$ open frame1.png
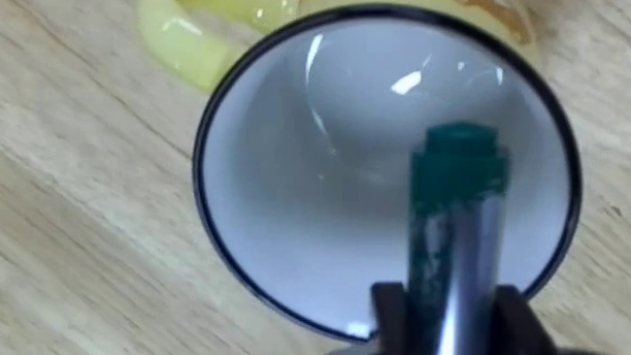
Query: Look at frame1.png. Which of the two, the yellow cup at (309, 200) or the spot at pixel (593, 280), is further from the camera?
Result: Probably the spot at pixel (593, 280).
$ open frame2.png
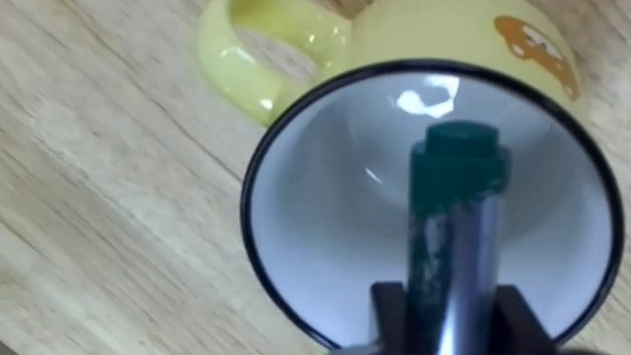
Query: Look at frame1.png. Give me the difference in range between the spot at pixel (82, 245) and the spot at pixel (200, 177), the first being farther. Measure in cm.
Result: Roughly 13.5 cm farther from the camera.
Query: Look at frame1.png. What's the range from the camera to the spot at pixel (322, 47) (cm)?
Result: It's about 25.1 cm away.
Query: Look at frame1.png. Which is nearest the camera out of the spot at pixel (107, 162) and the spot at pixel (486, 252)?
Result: The spot at pixel (486, 252) is nearer.
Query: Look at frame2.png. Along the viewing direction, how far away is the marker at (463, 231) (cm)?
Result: 14.7 cm from the camera.
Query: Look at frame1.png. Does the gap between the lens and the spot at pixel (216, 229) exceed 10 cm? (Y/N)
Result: Y.
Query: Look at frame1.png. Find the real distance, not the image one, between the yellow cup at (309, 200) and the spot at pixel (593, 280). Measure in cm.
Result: 12.5 cm or so.
